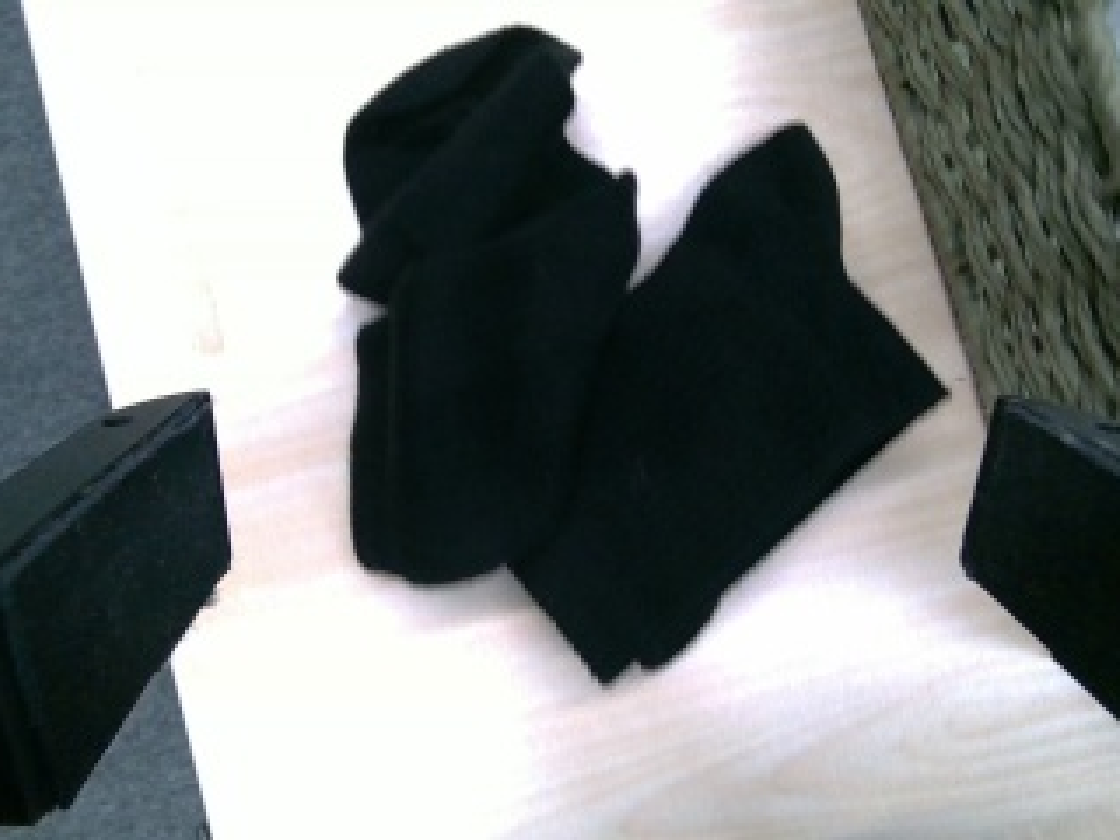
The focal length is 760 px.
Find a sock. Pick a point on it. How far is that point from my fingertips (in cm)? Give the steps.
Where the fingertips would meet: at (610, 433), depth ≈ 11.2 cm
Sock: at (761, 379), depth ≈ 20.1 cm
Ahead = object depth - fingertip depth = 20.1 - 11.2 = 8.9 cm
Right of the fingertips ≈ 4.8 cm
Down from the fingertips ≈ -1.3 cm
Distance = √(ahead² + right² + down²) = √(8.9² + 4.8² + (-1.3)²) = 10.2 cm
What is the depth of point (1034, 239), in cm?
18.1
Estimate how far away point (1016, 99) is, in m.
0.175
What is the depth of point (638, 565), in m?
0.207
